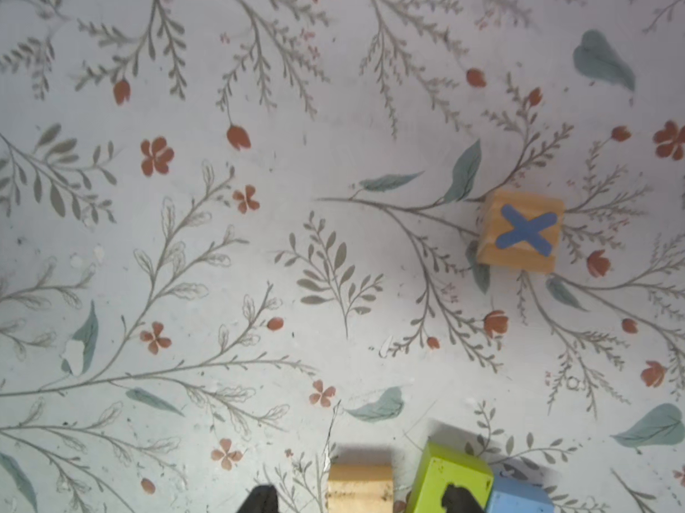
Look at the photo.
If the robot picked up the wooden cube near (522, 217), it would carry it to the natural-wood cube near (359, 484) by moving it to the left in the frame.
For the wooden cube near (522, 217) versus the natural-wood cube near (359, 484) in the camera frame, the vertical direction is up.
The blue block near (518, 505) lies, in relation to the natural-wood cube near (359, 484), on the right side of it in the image.
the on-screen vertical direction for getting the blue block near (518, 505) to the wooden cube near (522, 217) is up
